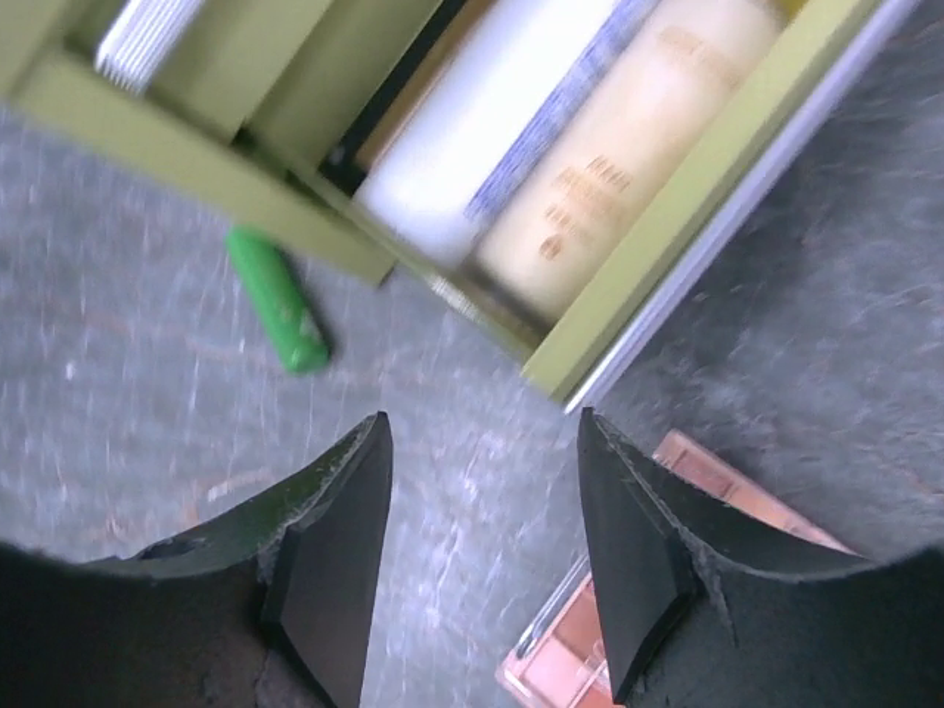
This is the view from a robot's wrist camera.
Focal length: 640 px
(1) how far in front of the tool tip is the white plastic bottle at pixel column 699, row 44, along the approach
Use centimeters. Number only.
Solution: 9.3
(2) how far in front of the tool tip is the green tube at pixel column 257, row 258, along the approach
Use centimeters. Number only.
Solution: 11.6
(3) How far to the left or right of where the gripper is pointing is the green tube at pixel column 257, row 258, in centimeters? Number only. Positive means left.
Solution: +9.5
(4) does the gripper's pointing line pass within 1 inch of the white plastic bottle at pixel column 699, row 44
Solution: no
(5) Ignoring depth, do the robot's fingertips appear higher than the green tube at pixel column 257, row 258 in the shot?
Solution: no
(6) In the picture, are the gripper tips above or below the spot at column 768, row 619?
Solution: above
